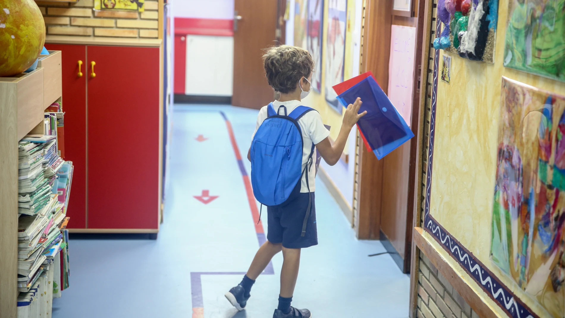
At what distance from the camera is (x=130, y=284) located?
131 inches

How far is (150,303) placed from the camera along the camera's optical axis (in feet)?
10.2

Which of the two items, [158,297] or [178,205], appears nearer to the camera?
[158,297]

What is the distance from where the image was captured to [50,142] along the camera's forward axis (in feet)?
8.27

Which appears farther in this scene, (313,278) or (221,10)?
(221,10)

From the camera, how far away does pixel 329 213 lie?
4.76 m

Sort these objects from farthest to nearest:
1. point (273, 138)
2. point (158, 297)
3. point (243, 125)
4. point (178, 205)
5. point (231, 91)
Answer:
point (231, 91)
point (243, 125)
point (178, 205)
point (158, 297)
point (273, 138)

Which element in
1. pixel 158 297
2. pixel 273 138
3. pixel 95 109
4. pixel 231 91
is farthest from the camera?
pixel 231 91

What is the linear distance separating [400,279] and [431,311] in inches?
36.4

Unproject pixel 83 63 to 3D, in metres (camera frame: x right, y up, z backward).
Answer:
(-1.24, 0.59, -3.67)

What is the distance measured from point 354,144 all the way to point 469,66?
232 cm

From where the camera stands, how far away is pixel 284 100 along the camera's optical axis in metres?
2.69

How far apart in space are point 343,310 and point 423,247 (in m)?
0.77

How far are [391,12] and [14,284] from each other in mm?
2805

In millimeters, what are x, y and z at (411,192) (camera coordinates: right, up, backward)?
(781, -204, -3557)

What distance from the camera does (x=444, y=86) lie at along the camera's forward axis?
234 centimetres

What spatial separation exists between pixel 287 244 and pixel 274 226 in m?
0.13

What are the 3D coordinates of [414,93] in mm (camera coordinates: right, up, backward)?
(764, 376, -3391)

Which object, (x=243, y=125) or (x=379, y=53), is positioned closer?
(x=379, y=53)

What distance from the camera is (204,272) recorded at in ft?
11.6

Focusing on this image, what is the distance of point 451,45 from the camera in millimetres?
2207

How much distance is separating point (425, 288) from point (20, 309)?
1.72 metres

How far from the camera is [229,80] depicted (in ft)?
32.4
